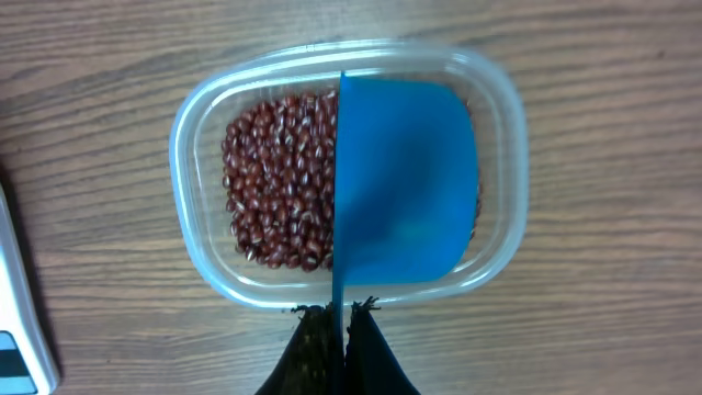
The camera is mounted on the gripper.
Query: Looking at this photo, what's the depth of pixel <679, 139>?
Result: 22.3 centimeters
